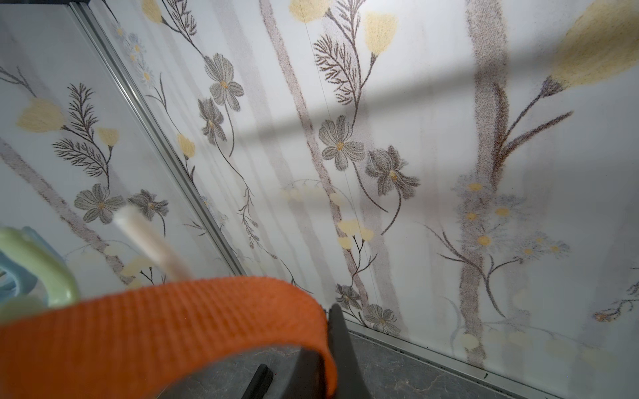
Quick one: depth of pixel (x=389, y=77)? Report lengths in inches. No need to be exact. I'd estimate 13 inches.
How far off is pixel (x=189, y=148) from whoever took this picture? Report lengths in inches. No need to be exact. That's 27 inches.
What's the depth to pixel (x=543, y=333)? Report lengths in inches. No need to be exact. Pixel (x=543, y=333) sits about 16 inches away.
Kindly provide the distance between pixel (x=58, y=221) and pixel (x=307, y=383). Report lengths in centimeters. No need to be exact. They're about 81 centimeters apart.
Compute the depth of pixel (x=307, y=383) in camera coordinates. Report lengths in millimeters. It's roughly 59 millimeters from the lens.
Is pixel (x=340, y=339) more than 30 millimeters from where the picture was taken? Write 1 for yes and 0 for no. 1
